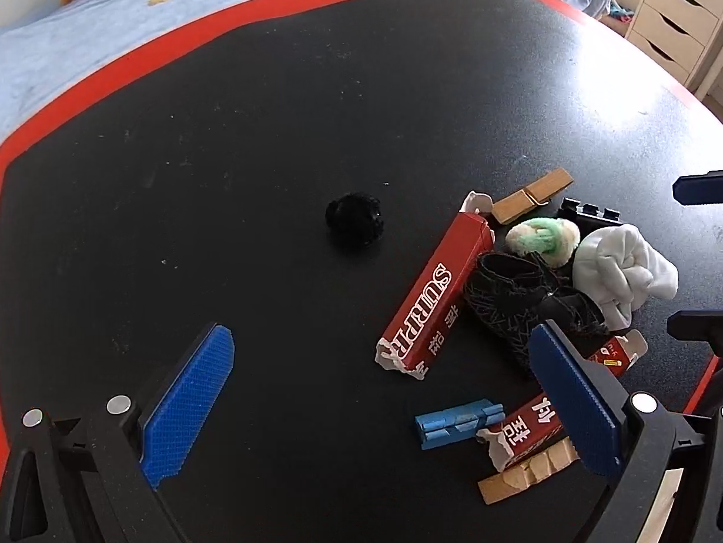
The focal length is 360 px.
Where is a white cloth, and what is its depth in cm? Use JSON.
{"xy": [622, 270], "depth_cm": 13.5}
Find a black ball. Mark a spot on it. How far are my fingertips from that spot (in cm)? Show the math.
Where the fingertips would meet: at (381, 322), depth ≈ 13.1 cm
Black ball: at (355, 215), depth ≈ 16.4 cm
Ahead = object depth - fingertip depth = 16.4 - 13.1 = 3.3 cm
Right of the fingertips ≈ -1.2 cm
Down from the fingertips ≈ -4.1 cm
Straight-line distance = √(ahead² + right² + down²) = √(3.3² + (-1.2)² + (-4.1)²) = 5.4 cm
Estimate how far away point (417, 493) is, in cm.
11.7
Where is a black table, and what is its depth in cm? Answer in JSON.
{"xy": [201, 135], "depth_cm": 21.6}
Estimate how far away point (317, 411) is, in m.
0.134
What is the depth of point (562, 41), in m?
0.309
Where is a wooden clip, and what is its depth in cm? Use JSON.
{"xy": [534, 194], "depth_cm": 18.7}
